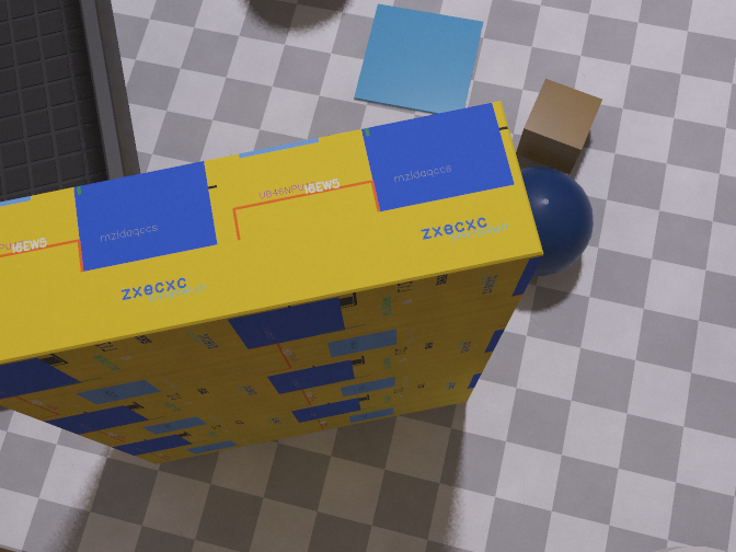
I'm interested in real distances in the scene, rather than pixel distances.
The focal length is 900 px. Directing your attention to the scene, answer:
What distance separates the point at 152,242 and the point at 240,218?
0.029 m

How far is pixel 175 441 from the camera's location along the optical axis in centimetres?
48.6

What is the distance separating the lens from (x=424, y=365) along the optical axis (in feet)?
1.371

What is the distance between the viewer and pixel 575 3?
639mm

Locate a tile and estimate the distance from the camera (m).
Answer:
(418, 60), 0.627 m

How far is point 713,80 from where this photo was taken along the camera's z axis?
619 millimetres

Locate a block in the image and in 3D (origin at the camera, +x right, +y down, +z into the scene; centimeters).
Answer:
(558, 126), at (11.9, -9.3, 57.1)

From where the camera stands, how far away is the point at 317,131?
61.5cm

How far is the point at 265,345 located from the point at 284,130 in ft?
1.048

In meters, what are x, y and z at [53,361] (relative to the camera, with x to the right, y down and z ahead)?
(-0.101, 0.028, 0.287)

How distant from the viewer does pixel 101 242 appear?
28.7 centimetres

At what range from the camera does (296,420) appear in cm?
49.6

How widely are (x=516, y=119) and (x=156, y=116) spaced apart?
0.811 feet

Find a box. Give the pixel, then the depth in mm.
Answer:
(241,288), 281 mm

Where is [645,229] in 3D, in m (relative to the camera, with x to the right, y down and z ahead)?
(0.178, -0.030, 0.589)

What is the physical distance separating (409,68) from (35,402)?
380 mm

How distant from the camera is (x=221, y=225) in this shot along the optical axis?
288 mm
